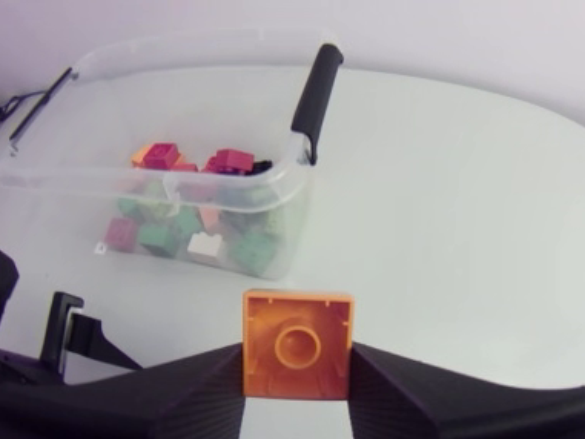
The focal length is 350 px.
<question>Work out how far the orange brick is from the camera's viewpoint. (Unit: inches) No need to be exact. Write numbers in words.</question>
<answer>Four inches</answer>
